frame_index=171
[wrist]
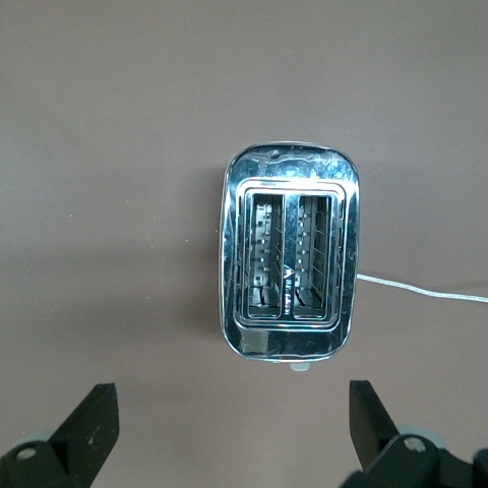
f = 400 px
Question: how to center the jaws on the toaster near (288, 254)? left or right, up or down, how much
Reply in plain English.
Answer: The alignment correction needed for the toaster near (288, 254) in the end effector's frame is 45 mm to the right and 17 mm up.

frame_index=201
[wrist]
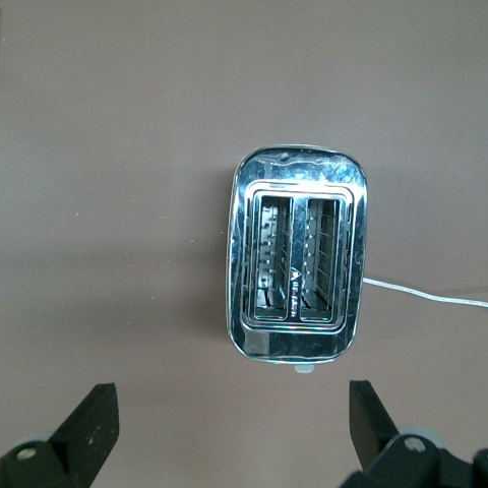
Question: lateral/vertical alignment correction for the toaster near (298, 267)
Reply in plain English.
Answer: To face the toaster near (298, 267) head-on, the hand should translate 58 mm to the right and 2 mm up.

